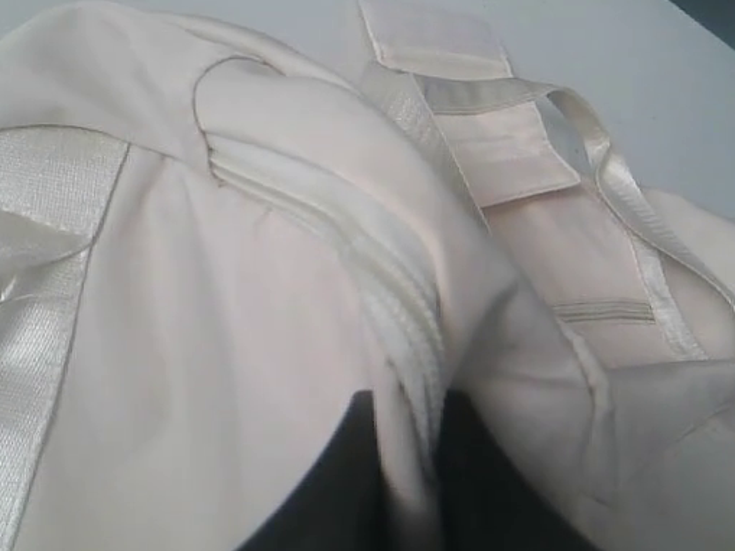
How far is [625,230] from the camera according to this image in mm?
387

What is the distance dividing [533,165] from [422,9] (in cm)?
10.6

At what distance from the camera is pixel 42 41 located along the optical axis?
8.23 inches

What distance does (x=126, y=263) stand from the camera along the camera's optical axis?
0.216 m

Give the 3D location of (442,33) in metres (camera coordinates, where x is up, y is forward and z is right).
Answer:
(0.133, 0.386, 0.041)

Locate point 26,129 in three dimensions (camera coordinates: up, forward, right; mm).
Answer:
(42, 208, -97)

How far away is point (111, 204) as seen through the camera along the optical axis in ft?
0.698

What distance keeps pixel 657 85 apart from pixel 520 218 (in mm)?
266

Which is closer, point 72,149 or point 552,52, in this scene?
point 72,149

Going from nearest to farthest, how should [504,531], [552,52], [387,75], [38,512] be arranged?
[504,531], [38,512], [387,75], [552,52]

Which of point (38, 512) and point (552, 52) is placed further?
point (552, 52)

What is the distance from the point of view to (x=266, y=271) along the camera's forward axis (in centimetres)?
20.7

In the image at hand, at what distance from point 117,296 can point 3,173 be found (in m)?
0.046

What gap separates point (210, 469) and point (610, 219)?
26.7 cm

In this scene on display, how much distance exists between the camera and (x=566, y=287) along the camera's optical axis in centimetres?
35.3

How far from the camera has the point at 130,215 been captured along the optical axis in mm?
215

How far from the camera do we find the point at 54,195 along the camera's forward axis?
0.209m

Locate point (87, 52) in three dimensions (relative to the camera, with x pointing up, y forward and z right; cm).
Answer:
(6.5, 20.9, -8.1)

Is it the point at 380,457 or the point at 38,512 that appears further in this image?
the point at 38,512

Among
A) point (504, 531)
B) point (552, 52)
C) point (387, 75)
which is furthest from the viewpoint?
point (552, 52)

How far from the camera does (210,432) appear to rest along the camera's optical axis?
0.682 ft

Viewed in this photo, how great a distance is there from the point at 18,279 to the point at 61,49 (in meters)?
0.067

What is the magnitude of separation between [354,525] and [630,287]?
0.325 meters
